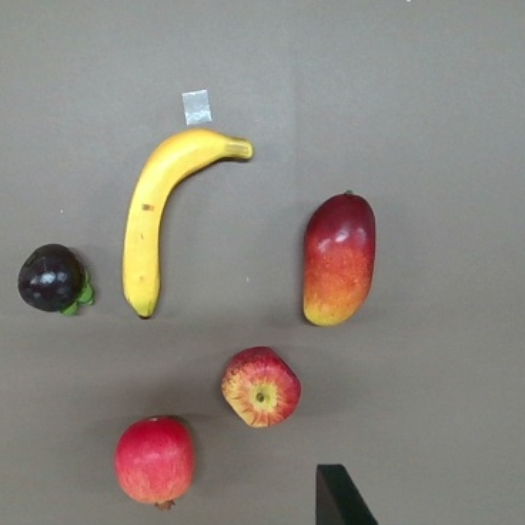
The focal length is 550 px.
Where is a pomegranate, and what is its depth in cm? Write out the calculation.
Position in the image: (156, 458)
Endpoints: (154, 417), (154, 504)
Apparent size = 504 − 417 = 87 px
Actual size ≈ 7.8 cm
Depth = focal length × actual size ÷ apparent size = 550 × 7.8 ÷ 87 = 49.3 cm
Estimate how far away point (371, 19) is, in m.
0.502
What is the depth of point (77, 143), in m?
0.527
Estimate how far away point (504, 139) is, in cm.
51.1
